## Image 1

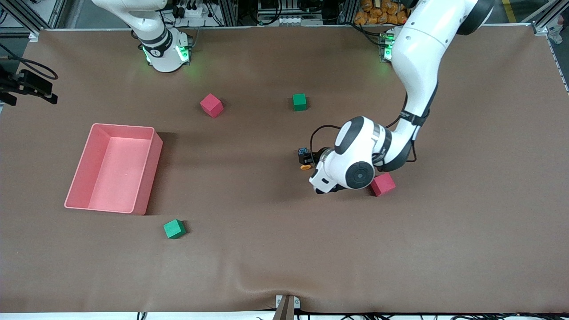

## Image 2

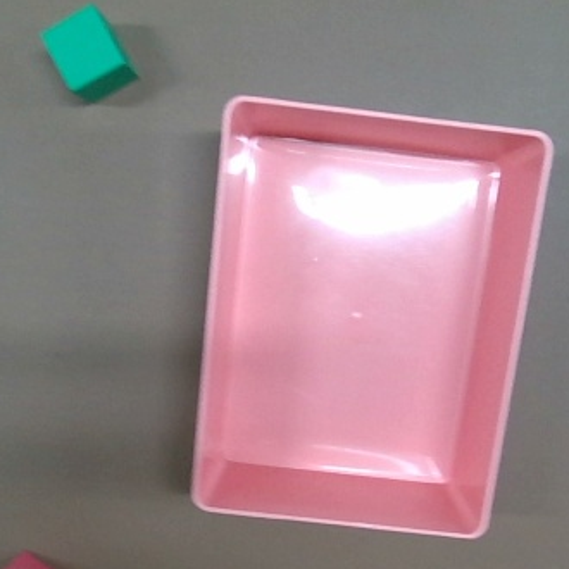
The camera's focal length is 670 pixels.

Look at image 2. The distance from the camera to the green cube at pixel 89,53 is 20.6 inches.
